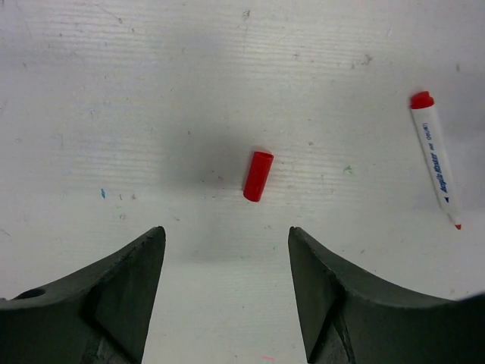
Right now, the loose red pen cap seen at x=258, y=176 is 0.048 meters from the gripper tips.
